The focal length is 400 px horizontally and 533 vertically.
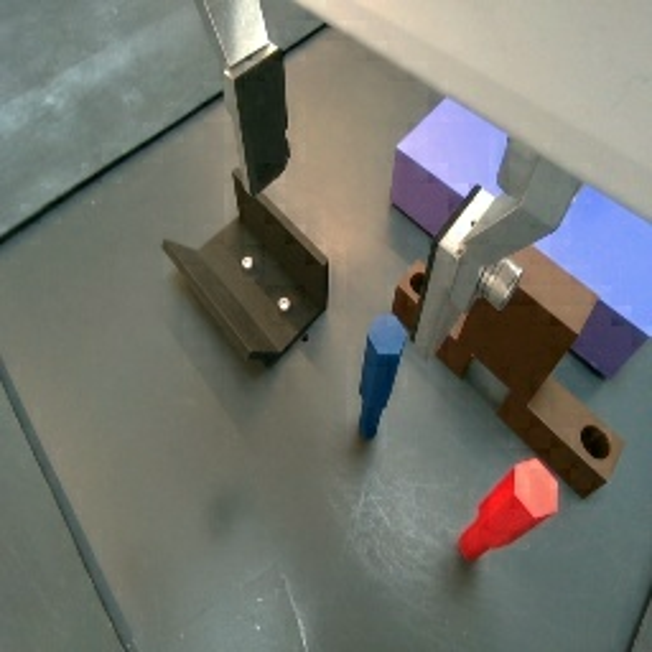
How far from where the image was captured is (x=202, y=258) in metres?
0.372

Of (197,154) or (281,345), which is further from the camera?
(197,154)

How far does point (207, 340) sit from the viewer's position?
34.3 centimetres

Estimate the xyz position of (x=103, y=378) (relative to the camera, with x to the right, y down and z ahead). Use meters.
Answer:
(-0.178, 0.033, 0.326)

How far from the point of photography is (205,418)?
1.023 ft

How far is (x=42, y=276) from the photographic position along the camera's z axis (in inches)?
14.65

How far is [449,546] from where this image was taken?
273 mm

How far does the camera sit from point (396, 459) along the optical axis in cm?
29.8

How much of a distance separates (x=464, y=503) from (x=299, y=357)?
0.498ft

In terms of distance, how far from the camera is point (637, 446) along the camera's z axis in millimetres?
302

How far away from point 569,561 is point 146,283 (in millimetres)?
377

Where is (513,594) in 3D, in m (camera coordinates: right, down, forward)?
(0.128, 0.133, 0.260)

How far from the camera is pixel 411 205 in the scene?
1.284 feet

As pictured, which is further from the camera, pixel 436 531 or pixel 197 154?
pixel 197 154

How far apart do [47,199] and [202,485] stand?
0.962ft

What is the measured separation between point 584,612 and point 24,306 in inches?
18.73

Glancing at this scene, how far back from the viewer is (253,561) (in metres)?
0.268

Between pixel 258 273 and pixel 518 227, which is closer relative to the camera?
pixel 518 227

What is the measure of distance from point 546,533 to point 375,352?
0.169 metres

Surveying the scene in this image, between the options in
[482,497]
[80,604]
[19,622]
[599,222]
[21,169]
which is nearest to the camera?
[19,622]

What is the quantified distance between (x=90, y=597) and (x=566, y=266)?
38.1 centimetres

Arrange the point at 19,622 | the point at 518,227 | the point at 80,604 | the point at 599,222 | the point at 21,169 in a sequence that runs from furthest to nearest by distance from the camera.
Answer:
the point at 21,169, the point at 599,222, the point at 80,604, the point at 19,622, the point at 518,227

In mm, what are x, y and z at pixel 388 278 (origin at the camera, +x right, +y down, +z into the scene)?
(65, -33, 371)
